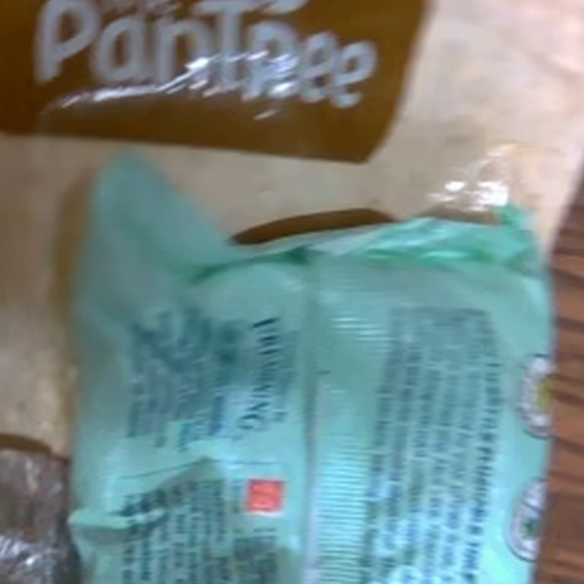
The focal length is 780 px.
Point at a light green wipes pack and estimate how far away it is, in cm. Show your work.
Pixel: (312, 405)
Edges: (74, 489), (541, 499)
Apparent span = sqrt((541 - 74)^2 + (499 - 489)^2) = 467 px
Actual span ≈ 7.1 cm
Depth = focal length * actual span / apparent span = 780 * 7.1 / 467 = 11.9 cm
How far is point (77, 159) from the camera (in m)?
0.113
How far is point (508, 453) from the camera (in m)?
0.115
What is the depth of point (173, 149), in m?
0.116
